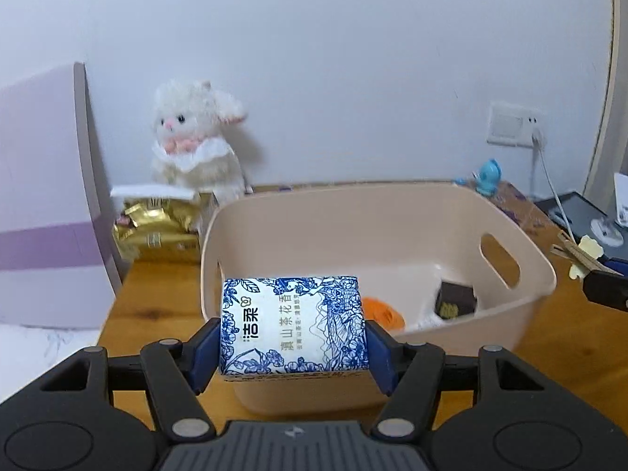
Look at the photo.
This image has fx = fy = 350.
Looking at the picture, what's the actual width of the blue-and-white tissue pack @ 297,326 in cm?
5.9 centimeters
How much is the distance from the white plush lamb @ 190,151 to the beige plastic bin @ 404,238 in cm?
33.0 centimeters
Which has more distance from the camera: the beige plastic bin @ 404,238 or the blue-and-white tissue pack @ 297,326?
The beige plastic bin
